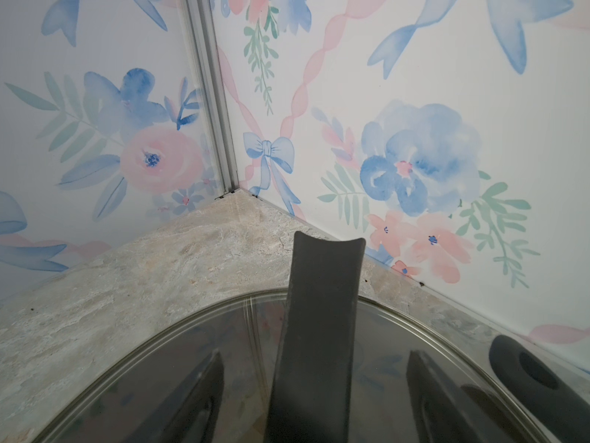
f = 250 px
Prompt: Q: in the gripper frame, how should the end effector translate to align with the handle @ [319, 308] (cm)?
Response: Roughly 0.2 cm to the left and 0.2 cm up.

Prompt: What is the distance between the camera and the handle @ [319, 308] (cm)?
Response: It's 11.7 cm away.

